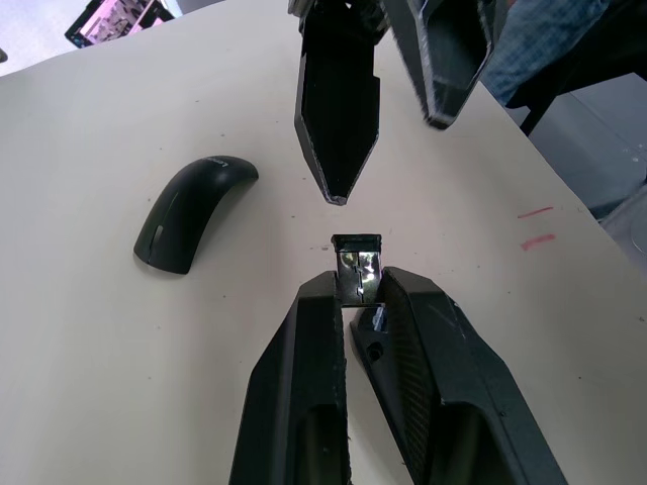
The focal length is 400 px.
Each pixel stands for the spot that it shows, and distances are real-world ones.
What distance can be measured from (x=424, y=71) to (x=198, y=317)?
226 mm

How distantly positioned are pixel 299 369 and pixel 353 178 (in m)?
0.088

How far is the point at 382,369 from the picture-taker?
0.627ft

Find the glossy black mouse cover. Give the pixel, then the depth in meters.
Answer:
[191, 212], 0.284 meters

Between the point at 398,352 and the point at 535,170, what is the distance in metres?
0.230

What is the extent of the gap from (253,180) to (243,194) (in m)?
0.014

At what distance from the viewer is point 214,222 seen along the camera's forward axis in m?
0.308

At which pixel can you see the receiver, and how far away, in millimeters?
(357, 264), 108 millimeters

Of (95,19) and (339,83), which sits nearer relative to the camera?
(339,83)

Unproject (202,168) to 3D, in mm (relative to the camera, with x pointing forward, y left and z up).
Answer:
(302, 94, 56)

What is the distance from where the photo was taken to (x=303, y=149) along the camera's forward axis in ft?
0.473

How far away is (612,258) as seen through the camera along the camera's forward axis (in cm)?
22.0

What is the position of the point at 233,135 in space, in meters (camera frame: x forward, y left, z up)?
(0.360, 0.085, 0.096)

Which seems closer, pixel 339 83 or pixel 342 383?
pixel 342 383

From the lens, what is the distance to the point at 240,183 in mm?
313

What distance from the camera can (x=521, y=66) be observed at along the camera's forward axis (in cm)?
77.1

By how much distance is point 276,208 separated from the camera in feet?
0.981

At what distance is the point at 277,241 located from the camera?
28.0cm

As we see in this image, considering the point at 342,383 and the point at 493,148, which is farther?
the point at 493,148
